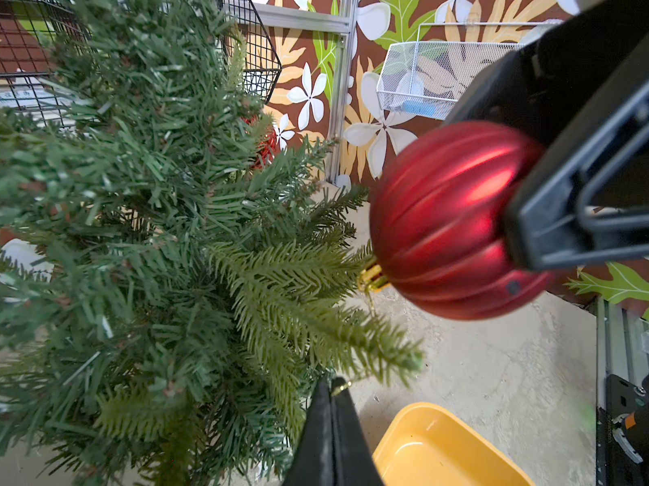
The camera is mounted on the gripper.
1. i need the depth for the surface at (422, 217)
around 0.070 meters
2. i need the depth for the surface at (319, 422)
around 0.073 meters
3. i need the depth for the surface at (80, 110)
around 0.132 meters
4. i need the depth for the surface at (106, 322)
around 0.103 meters
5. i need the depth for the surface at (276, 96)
around 0.635 meters
